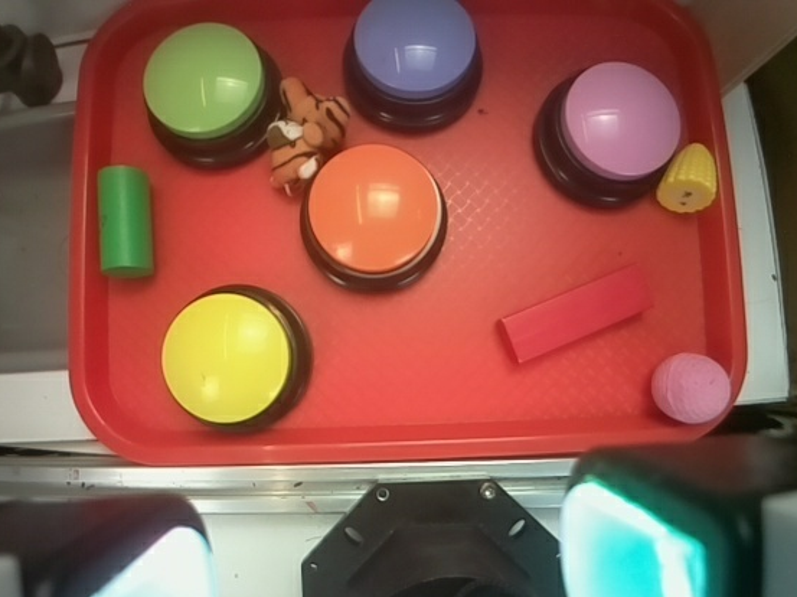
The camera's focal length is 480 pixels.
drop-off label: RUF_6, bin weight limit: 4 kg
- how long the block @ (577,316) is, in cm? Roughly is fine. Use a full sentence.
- Tip to tip, the block @ (577,316) measures about 10 cm.
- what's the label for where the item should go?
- RUF_6
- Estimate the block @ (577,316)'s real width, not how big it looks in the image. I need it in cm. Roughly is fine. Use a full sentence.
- The real width of the block @ (577,316) is roughly 3 cm.
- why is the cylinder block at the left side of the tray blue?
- it's not blue, it's green
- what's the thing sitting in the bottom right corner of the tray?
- it's a small pink ball with a textured surface.
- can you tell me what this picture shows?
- a red tray seen from above, holding five colorful round buttons, a toy tiger, a toy corn cob, a couple of blocks and a pink ball.
